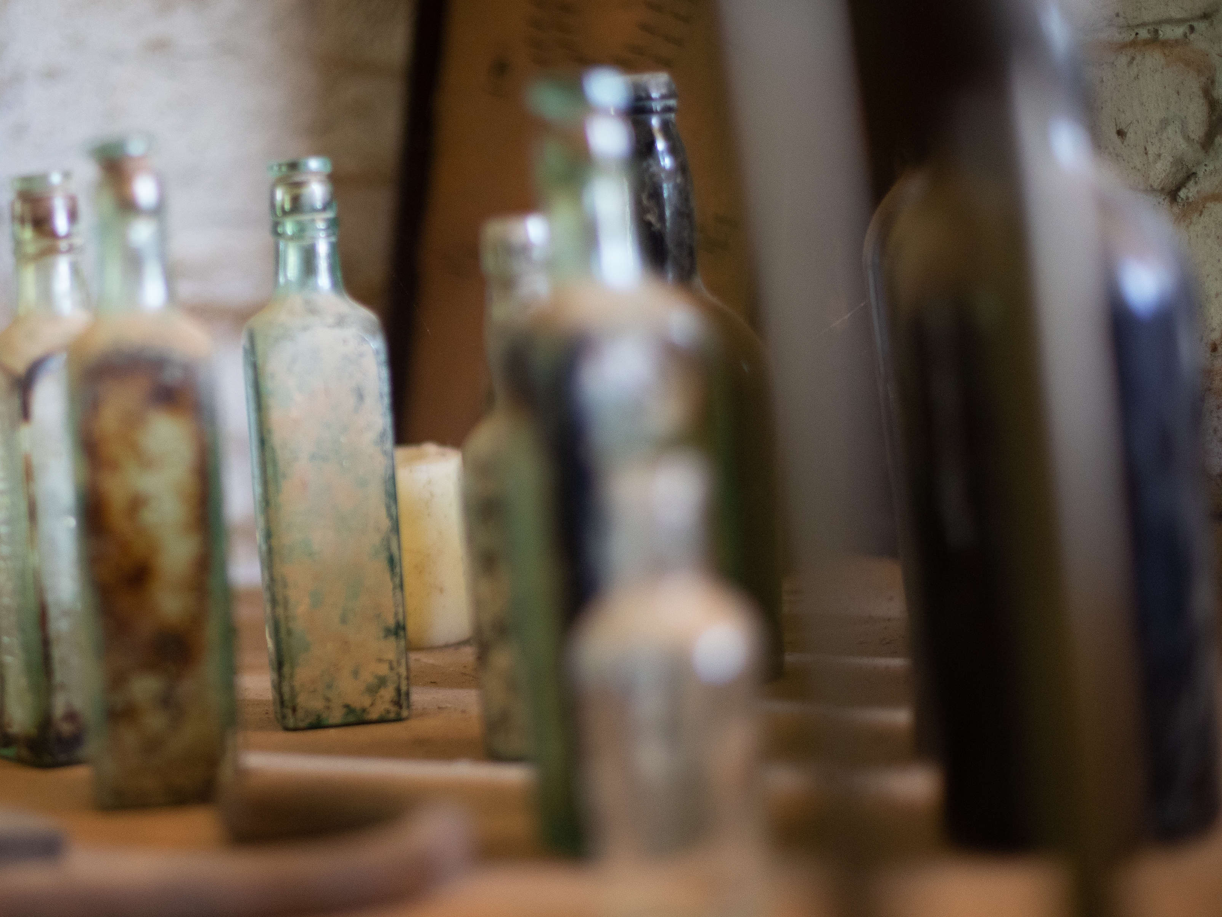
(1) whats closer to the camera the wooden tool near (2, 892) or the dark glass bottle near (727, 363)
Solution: the wooden tool
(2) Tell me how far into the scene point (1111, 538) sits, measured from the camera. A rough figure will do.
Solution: 65 cm
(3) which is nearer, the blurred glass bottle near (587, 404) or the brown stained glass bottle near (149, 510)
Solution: the blurred glass bottle
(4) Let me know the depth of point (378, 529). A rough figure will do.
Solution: 90 cm
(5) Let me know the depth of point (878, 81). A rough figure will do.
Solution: 118 cm
